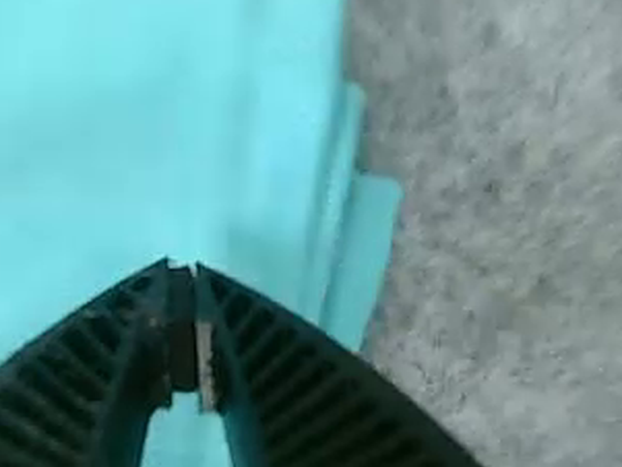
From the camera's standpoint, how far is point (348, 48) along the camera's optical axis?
0.501ft

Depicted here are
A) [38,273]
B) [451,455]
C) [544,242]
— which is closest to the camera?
[451,455]

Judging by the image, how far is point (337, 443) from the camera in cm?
9.9

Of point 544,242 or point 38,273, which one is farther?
point 544,242

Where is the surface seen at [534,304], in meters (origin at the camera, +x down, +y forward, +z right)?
(0.012, 0.172, 0.040)

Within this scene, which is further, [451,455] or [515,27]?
[515,27]

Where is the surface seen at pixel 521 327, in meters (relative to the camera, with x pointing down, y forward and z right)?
(0.017, 0.174, 0.038)

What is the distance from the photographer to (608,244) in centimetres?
17.0

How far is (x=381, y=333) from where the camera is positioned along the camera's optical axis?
171 millimetres

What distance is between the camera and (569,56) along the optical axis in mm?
157

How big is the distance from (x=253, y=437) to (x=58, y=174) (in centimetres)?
5.8

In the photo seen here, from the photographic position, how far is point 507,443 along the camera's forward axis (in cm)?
18.1

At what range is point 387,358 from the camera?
0.173 meters

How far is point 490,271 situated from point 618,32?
0.046 m

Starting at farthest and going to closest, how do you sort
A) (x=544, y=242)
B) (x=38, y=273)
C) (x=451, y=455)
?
(x=544, y=242) > (x=38, y=273) > (x=451, y=455)

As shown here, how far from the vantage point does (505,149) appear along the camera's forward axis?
16.2 centimetres

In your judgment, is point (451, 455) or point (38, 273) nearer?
point (451, 455)

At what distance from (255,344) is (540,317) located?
0.076 metres

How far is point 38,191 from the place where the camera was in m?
0.140

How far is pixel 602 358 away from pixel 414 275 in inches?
1.53

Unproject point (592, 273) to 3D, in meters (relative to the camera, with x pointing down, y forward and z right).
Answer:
(0.007, 0.171, 0.050)

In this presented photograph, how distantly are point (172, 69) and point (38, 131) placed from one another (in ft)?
0.073

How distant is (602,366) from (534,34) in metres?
0.063
